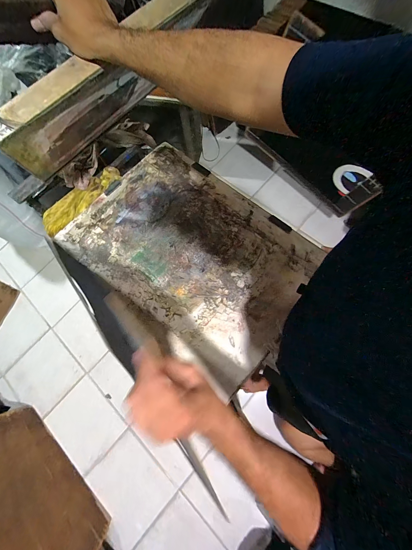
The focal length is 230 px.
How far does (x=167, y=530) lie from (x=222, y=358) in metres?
1.235

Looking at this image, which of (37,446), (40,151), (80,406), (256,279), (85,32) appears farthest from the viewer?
(80,406)

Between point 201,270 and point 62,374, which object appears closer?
point 201,270

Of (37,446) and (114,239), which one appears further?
(37,446)

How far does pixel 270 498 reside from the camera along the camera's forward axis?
0.294 metres

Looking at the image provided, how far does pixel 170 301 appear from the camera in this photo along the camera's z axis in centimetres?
71.5

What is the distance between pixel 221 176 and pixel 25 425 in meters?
2.029

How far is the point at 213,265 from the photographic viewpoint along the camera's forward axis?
0.739 m

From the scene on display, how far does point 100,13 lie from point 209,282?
23.71 inches

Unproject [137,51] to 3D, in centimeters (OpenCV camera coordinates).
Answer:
(-9.2, -29.8, 28.3)

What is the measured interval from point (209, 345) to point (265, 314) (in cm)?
19.1

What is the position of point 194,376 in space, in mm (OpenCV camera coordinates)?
(-15, 123, 282)

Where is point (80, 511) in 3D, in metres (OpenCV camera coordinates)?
(-0.625, 1.166, 1.153)

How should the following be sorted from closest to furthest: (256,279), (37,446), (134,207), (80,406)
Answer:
(256,279)
(134,207)
(37,446)
(80,406)

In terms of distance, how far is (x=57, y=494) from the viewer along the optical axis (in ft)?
3.629

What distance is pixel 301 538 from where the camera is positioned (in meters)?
0.283

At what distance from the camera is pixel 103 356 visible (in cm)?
140.0

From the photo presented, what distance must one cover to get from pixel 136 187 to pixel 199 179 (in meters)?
0.243

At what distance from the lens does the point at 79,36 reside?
0.972ft

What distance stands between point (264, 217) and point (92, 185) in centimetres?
66.8

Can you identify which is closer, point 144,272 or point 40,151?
point 40,151

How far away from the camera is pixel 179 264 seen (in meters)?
0.743

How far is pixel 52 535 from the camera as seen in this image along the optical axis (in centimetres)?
99.4
